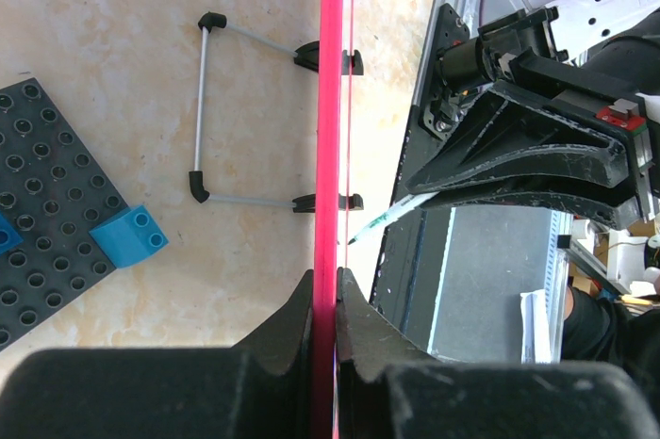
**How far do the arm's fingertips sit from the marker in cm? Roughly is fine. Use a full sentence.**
Measured at the fingertips, my distance to the marker is 14cm.

